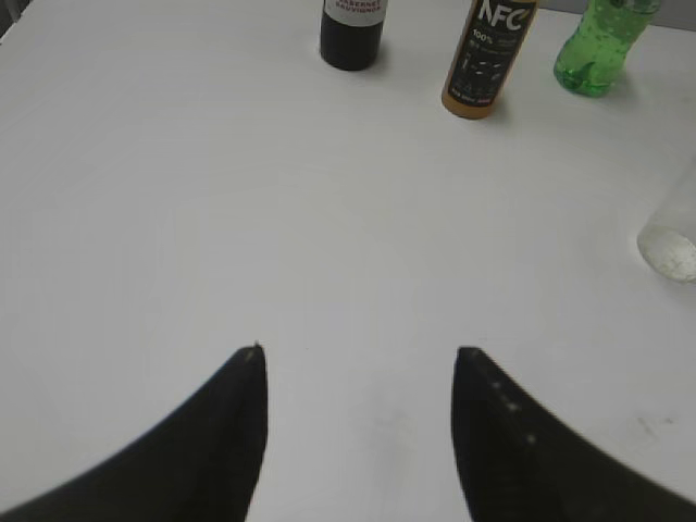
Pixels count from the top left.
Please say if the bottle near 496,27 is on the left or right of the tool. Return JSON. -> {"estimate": "right"}
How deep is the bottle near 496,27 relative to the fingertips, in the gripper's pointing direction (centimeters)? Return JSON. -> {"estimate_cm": 37.4}
